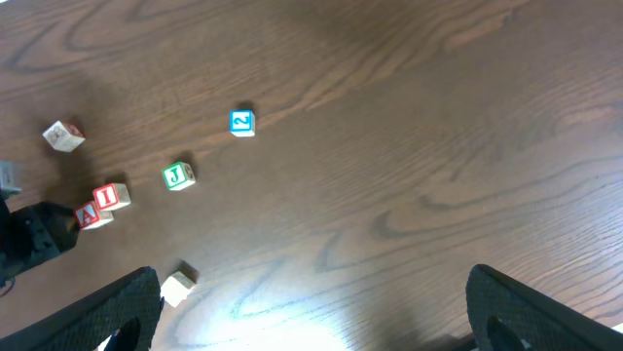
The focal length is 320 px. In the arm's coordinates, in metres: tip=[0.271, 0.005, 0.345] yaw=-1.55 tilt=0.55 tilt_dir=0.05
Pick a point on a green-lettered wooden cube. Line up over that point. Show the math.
Green-lettered wooden cube: at (178, 175)
Where the gripper would land: (315, 228)
Offset right in the image ≈ -0.186 m
Offset up in the image ≈ 0.072 m
Image right, in the arm's axes = (cos(yaw), sin(yaw)) = (cos(-1.55), sin(-1.55)) = (0.021, -1.000)
Image up, in the arm's axes = (-sin(yaw), cos(yaw)) = (1.000, 0.021)
Move = offset right * image right + offset up * image up = -0.186 * (0.021, -1.000) + 0.072 * (1.000, 0.021) = (0.068, 0.188) m
Goal = tip + move = (0.271, 0.005) + (0.068, 0.188) = (0.339, 0.193) m
Distance to move = sqrt(0.068^2 + 0.188^2) = 0.200 m
Already lined up (within 0.02 m)? 0.200 >= 0.02, so no
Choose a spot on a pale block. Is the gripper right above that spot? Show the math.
Pale block: at (91, 217)
Where the gripper would land: (315, 228)
Offset right in the image ≈ -0.305 m
Offset up in the image ≈ 0.013 m
Image right, in the arm's axes = (cos(yaw), sin(yaw)) = (cos(-1.55), sin(-1.55)) = (0.021, -1.000)
Image up, in the arm's axes = (-sin(yaw), cos(yaw)) = (1.000, 0.021)
Move = offset right * image right + offset up * image up = -0.305 * (0.021, -1.000) + 0.013 * (1.000, 0.021) = (0.007, 0.305) m
Goal = tip + move = (0.271, 0.005) + (0.007, 0.305) = (0.278, 0.310) m
Distance to move = sqrt(0.007^2 + 0.305^2) = 0.305 m
Lined up (within 0.02 m)? 0.305 >= 0.02, so no
